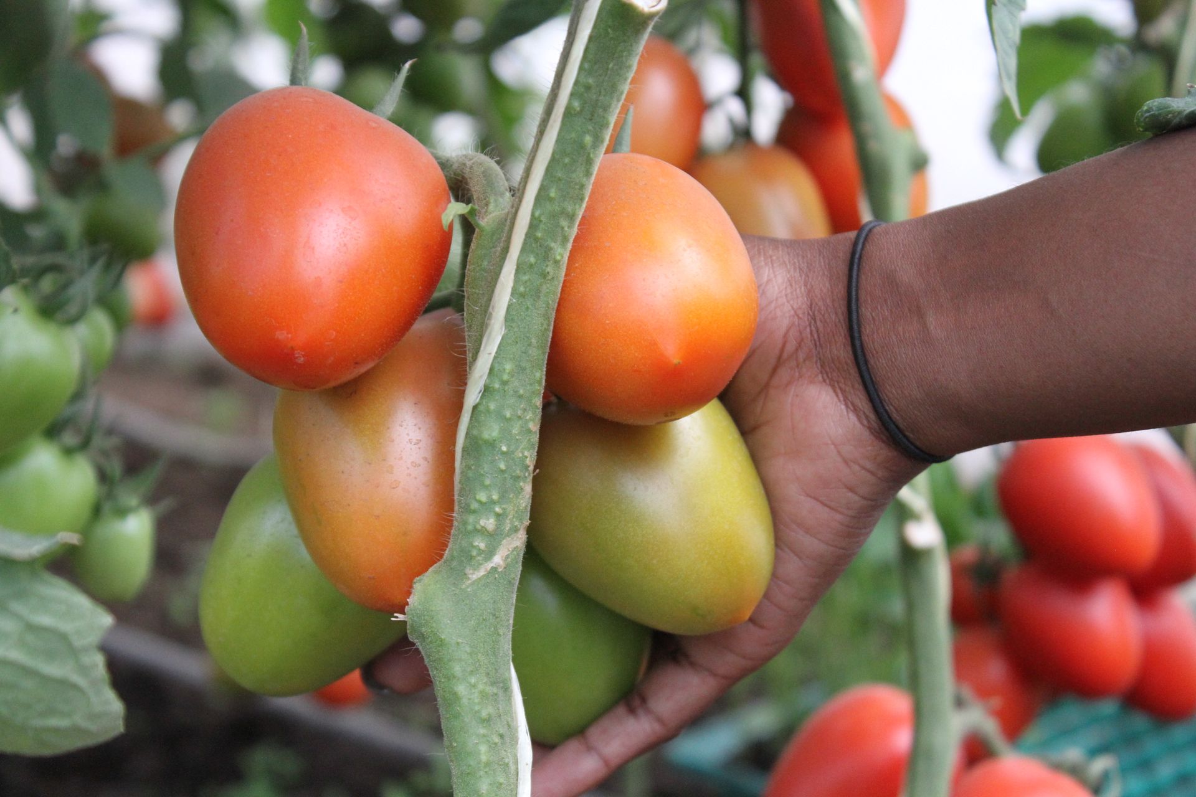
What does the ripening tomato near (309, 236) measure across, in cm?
Approximately 6.1 cm.

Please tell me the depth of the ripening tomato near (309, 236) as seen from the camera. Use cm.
The camera is 30.6 cm from the ripening tomato near (309, 236).

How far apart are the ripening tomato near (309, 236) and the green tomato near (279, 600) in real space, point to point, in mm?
Just about 115 mm.

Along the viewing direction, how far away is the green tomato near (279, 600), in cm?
38.2 cm, roughly.

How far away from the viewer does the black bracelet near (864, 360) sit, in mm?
Somewhere near 413 mm.

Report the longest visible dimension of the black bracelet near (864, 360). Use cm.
It comes to about 6.2 cm.

